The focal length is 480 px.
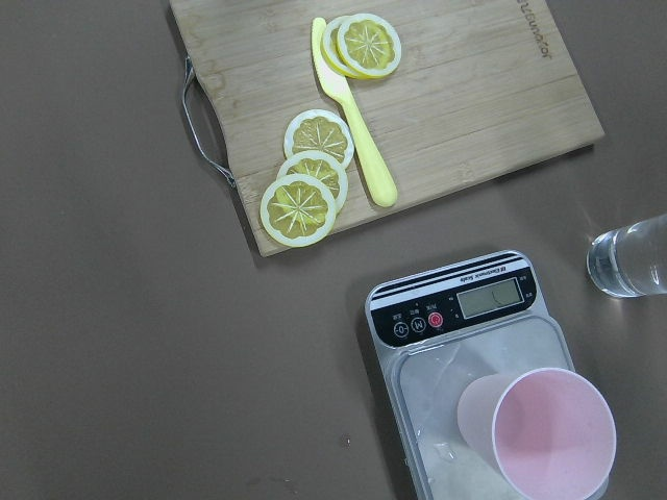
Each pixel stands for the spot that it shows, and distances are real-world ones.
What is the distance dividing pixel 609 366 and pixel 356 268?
9.39 inches

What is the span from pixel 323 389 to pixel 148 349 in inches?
5.44

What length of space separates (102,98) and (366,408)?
331mm

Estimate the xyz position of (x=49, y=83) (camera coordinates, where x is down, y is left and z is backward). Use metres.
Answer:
(-0.137, 0.231, -0.392)

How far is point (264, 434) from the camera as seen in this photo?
37.2 cm

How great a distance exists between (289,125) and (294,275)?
0.12 meters

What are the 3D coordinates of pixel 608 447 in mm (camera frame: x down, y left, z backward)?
(114, -160, -283)

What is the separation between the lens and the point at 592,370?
42.0cm

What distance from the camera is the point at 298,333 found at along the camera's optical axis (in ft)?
1.27

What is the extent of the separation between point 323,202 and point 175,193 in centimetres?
12.1

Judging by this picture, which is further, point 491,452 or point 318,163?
point 318,163

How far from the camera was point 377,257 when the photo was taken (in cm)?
40.8

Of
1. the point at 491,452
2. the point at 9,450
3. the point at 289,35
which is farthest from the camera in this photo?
the point at 289,35

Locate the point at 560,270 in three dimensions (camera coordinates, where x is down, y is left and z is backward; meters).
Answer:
(0.015, -0.201, -0.431)

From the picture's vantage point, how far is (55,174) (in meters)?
0.38

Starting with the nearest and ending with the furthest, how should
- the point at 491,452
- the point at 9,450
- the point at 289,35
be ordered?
1. the point at 491,452
2. the point at 9,450
3. the point at 289,35

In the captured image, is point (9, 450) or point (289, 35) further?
point (289, 35)

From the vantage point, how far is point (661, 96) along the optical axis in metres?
0.48

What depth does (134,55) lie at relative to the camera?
0.41 meters

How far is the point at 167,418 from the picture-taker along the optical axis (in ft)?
1.19

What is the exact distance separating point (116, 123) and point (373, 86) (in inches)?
8.47

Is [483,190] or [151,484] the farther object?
[483,190]

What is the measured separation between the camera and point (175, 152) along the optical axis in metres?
0.40
